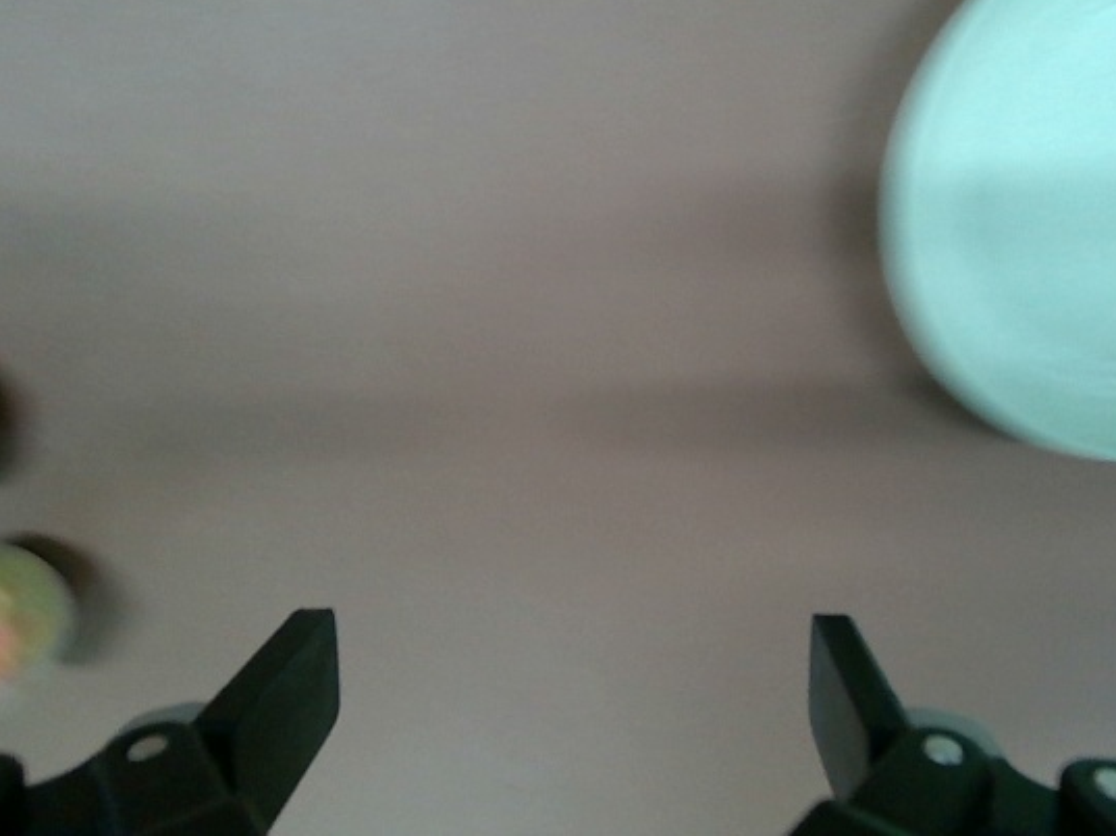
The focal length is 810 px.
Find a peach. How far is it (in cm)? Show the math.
Location: (9, 616)
Edges: (20, 547), (20, 683)
Span in pixels = 683 - 547 = 136 px
Real span: about 6.7 cm
Depth = focal length * real span / span in pixels = 810 * 6.7 / 136 = 39.9 cm
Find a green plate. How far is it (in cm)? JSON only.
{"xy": [1110, 171], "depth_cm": 32.0}
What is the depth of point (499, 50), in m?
0.326
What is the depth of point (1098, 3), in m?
0.300
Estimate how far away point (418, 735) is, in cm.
43.2
